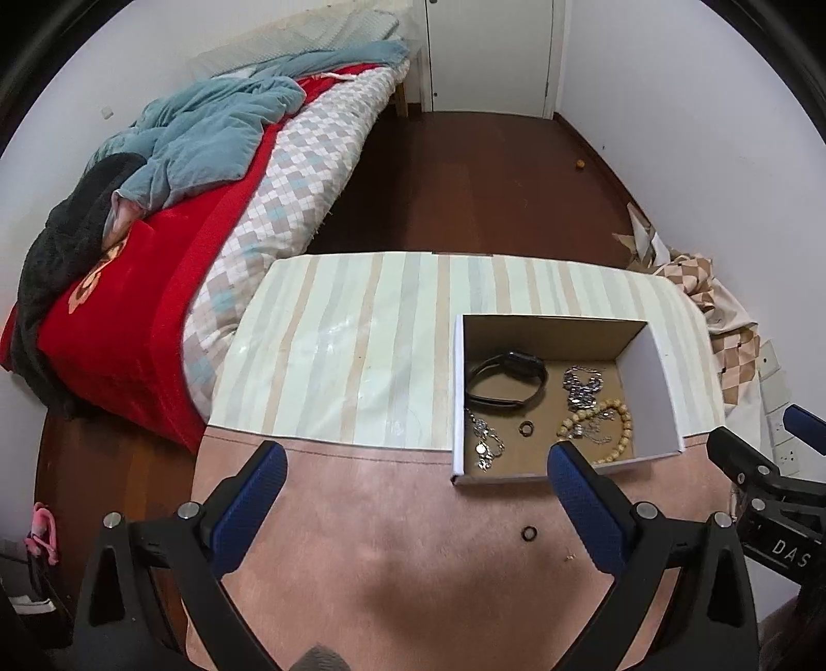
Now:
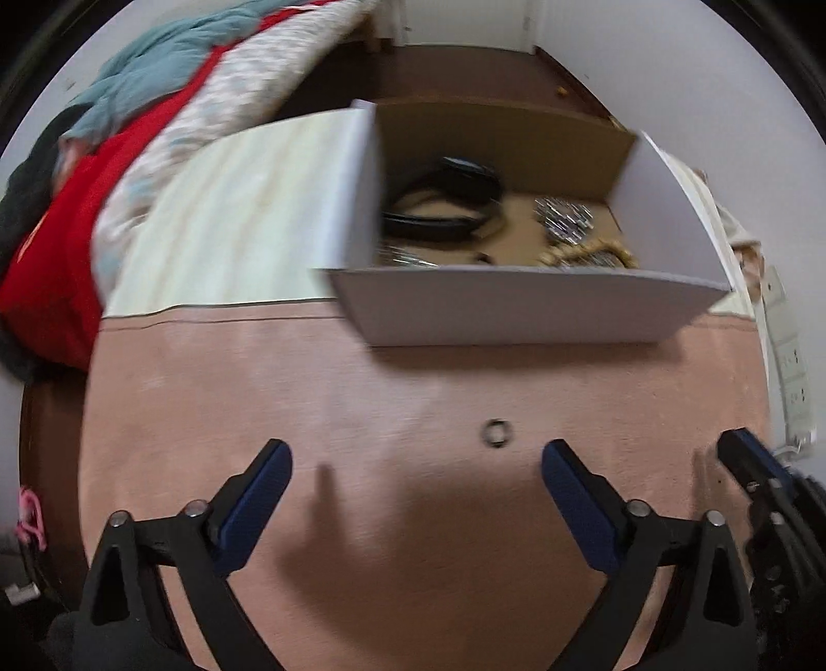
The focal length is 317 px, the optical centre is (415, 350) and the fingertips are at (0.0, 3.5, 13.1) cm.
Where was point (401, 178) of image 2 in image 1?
[477, 364]
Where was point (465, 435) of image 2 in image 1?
[511, 535]
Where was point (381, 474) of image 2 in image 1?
[460, 558]
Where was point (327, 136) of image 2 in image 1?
[404, 287]
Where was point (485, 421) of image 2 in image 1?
[523, 527]
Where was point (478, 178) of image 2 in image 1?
[529, 366]
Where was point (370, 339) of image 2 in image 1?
[458, 482]
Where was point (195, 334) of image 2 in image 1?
[312, 461]
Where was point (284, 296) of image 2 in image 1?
[390, 445]
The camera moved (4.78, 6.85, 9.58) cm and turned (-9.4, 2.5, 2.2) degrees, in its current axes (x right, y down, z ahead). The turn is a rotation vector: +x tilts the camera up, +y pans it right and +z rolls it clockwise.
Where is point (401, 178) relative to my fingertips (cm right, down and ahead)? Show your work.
Same point in image 1: (477, 364)
Lens distortion: too large to triangulate
Estimated depth ≈ 17.7 cm
Right of the camera ≈ -0.9 cm
Down from the camera ≈ -10.7 cm
Offset = (right, down, depth) − fingertips = (-0.9, -10.7, 17.7) − (0.0, 3.5, 13.1) = (-0.9, -14.2, 4.6) cm
Would closing now pinch that exact spot? no
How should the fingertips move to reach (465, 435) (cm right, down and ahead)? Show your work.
Same point in image 1: (511, 535)
Lens distortion: too large to triangulate
Estimated depth ≈ 14.2 cm
Right of the camera ≈ 2.3 cm
Down from the camera ≈ 4.0 cm
Offset = (right, down, depth) − fingertips = (2.3, 4.0, 14.2) − (0.0, 3.5, 13.1) = (2.3, 0.5, 1.1) cm
Would closing now pinch that exact spot? maybe
